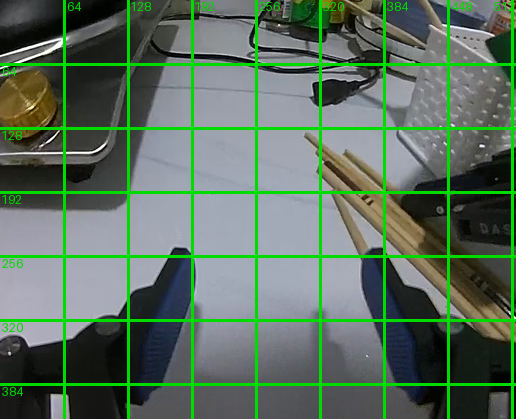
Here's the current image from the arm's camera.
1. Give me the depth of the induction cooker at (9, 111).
15.6 cm
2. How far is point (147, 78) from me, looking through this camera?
37.4 cm
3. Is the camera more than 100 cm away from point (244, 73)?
no
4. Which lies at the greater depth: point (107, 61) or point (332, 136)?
point (332, 136)
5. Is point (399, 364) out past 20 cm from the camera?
no
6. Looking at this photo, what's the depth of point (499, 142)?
22.8 cm
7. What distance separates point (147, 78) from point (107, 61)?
15.9 cm
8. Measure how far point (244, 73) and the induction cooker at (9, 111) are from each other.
29.0 cm
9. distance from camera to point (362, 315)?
19.0 cm
